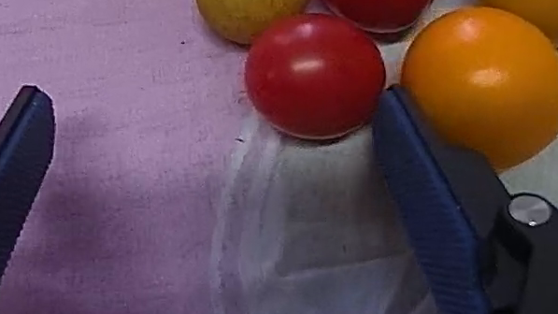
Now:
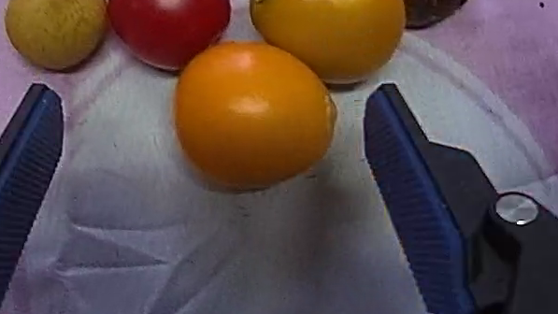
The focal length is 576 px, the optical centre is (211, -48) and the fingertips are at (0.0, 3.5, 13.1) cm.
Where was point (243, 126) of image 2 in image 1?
[484, 98]
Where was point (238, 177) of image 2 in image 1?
[488, 154]
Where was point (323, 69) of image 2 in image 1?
[553, 32]
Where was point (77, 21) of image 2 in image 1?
out of view
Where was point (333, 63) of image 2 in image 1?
out of view
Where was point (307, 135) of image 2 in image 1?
[547, 106]
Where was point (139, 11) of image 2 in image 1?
out of view
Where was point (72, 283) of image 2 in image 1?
[295, 288]
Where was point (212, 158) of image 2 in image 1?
[458, 135]
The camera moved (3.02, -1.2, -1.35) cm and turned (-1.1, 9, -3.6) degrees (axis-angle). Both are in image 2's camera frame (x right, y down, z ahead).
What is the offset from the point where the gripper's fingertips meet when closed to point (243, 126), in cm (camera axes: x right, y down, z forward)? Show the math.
Same point in image 1: (484, 98)
Lens distortion: too large to triangulate
Estimated depth ~ 12.1 cm
Right of the camera = (x - centre x) * depth / focal length = (243 - 211) * 12.1 / 576 = 0.7 cm
Down from the camera = (y - centre y) * depth / focal length = (126 - (-48)) * 12.1 / 576 = 3.7 cm
From the fingertips = (right, down, depth) - fingertips = (0.7, 3.7, 12.1) - (0.0, 3.5, 13.1) = (0.7, 0.2, -1.0) cm
Is that point where the fingertips would close? yes
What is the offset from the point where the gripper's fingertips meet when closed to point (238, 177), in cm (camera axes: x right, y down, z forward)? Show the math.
Same point in image 1: (488, 154)
Lens distortion: too large to triangulate
Estimated depth ~ 12.1 cm
Right of the camera ~ 0.6 cm
Down from the camera ~ 5.0 cm
From the fingertips = (right, down, depth) - fingertips = (0.6, 5.0, 12.1) - (0.0, 3.5, 13.1) = (0.6, 1.5, -1.0) cm
Is that point where the fingertips would close? maybe
